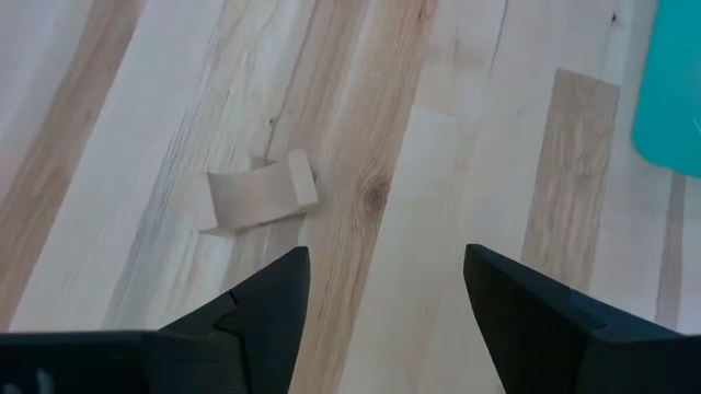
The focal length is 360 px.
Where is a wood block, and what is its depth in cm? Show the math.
Pixel: (244, 200)
Endpoints: (191, 208), (312, 179)
Span in the image = √((312 − 191)² + (208 − 179)²) = 124 px
Real span ≈ 6.3 cm
Depth = focal length × real span / span in the image = 360 × 6.3 / 124 = 18.3 cm
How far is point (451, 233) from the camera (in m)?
0.212
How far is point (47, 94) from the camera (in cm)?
20.3
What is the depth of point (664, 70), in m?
0.220
